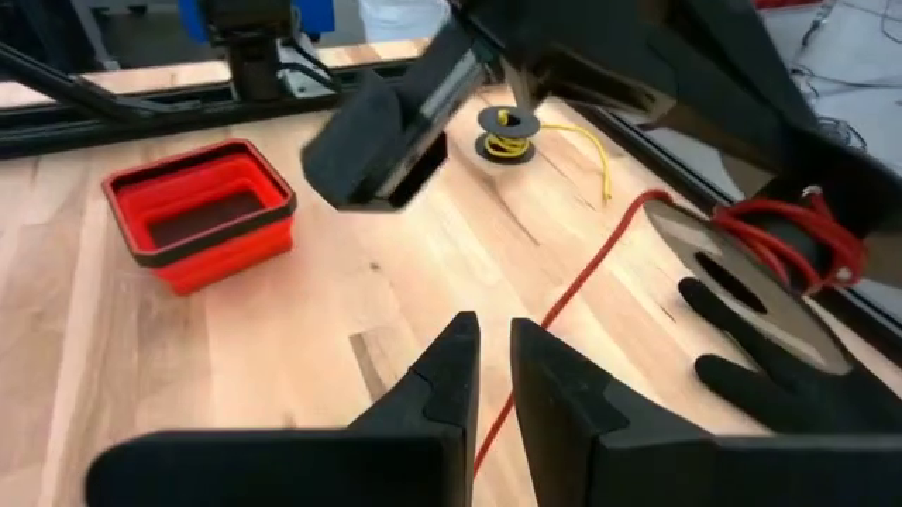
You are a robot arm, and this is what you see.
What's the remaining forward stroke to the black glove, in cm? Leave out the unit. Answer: 14.1
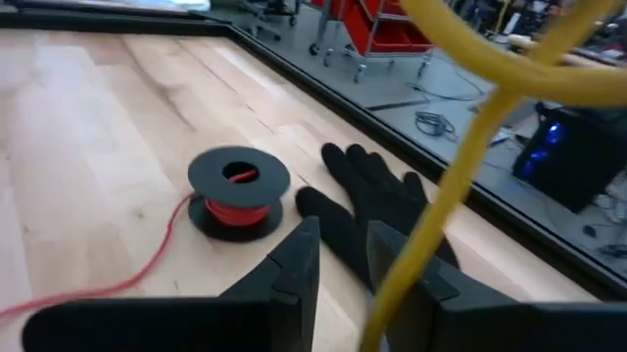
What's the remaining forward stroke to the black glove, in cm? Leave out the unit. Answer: 13.7
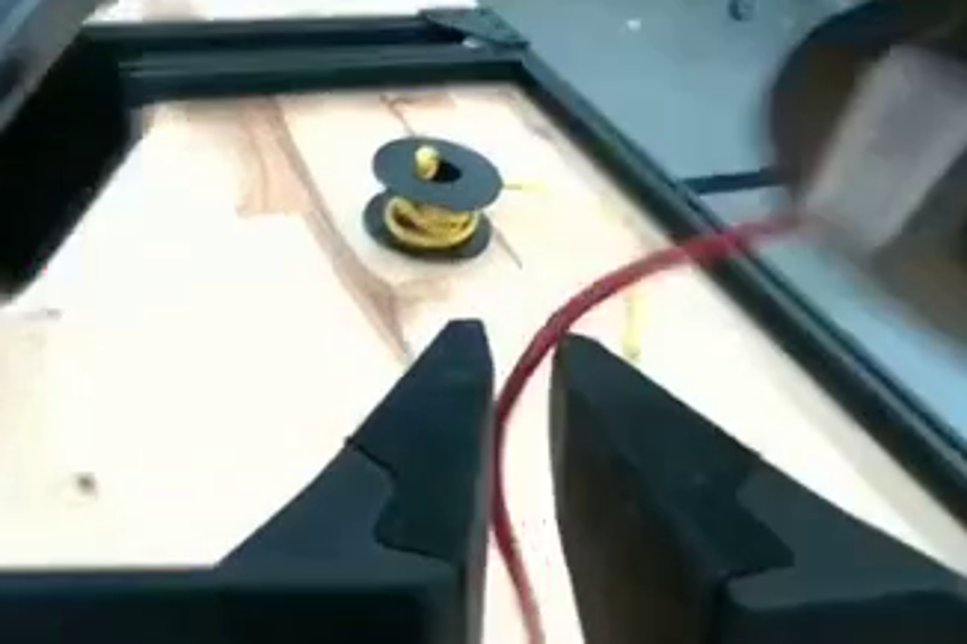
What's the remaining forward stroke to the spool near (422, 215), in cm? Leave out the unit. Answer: 34.8
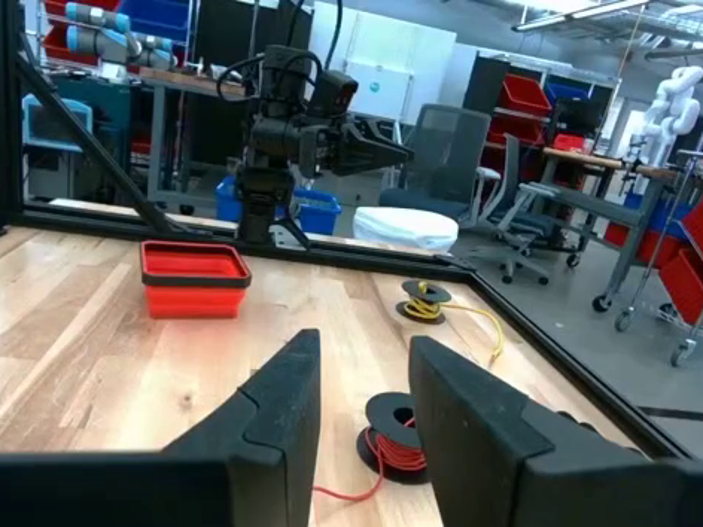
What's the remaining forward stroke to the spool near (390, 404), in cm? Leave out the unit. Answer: 22.2
